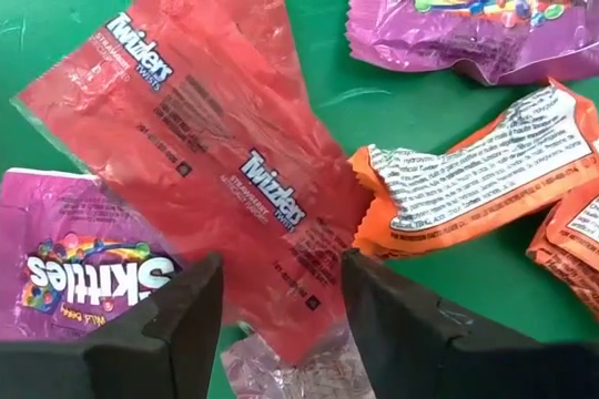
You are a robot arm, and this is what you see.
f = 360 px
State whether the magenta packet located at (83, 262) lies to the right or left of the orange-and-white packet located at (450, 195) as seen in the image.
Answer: Left
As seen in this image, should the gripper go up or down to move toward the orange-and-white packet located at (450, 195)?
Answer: Up
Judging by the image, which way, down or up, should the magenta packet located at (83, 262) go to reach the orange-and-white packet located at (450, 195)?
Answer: Up
